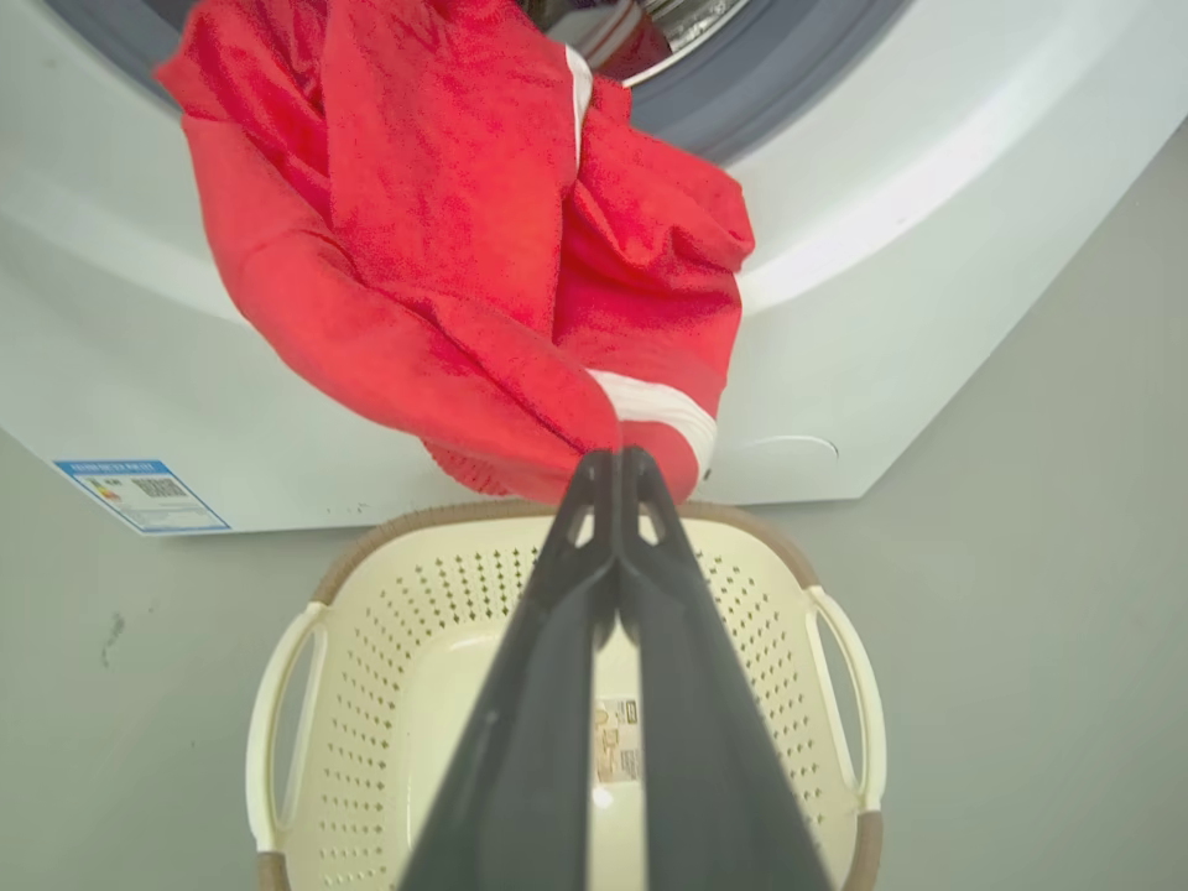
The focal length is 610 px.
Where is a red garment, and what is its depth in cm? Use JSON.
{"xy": [459, 248], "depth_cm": 20.8}
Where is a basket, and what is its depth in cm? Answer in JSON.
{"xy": [385, 582], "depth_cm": 39.4}
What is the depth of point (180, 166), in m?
0.258
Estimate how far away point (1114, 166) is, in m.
0.276
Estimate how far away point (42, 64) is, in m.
0.218
